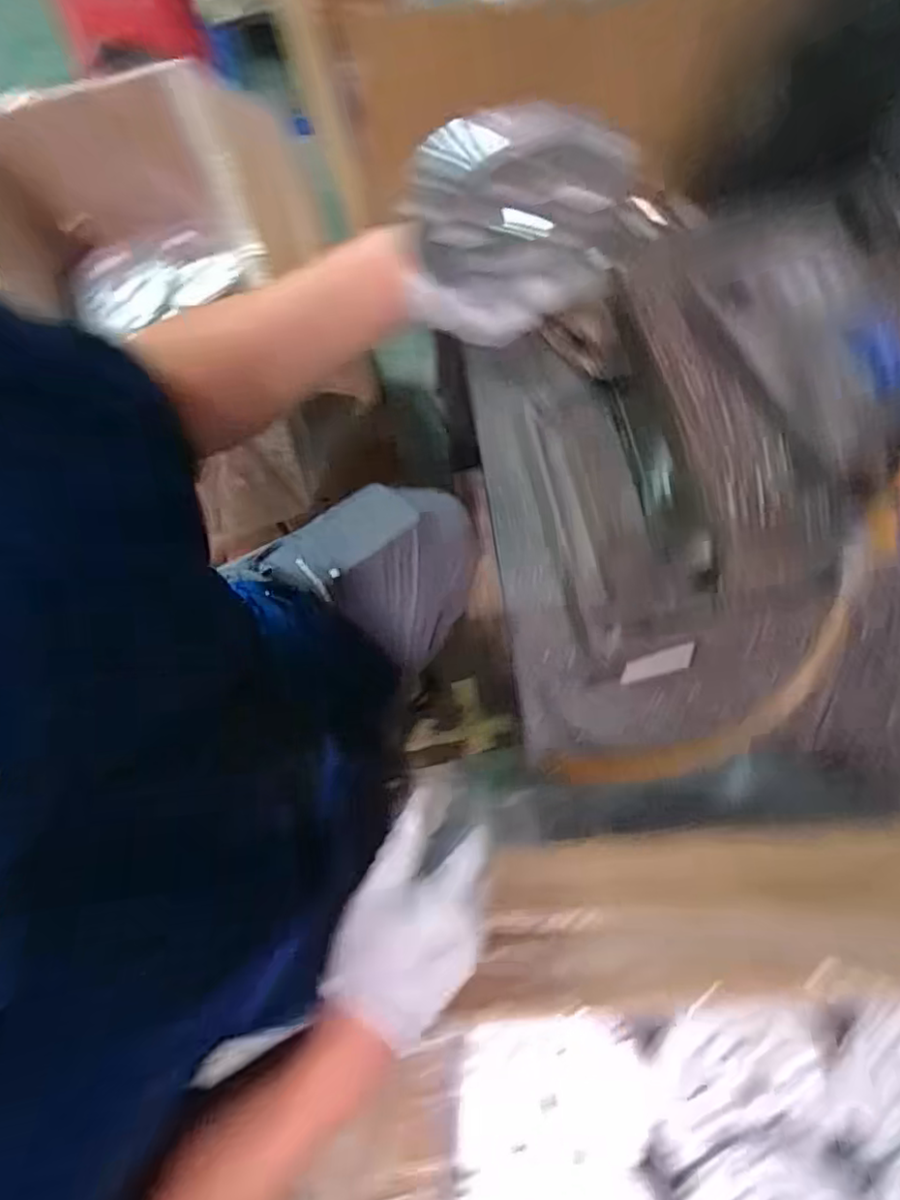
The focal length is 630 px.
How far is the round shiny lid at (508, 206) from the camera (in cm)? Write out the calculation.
Endpoints: (405, 193), (636, 191)
True span ≈ 13.5 cm
Apparent span = sqrt((636 - 405)^2 + (193 - 191)^2) = 231 px
Depth = focal length * true span / apparent span = 630 * 13.5 / 231 = 36.8 cm
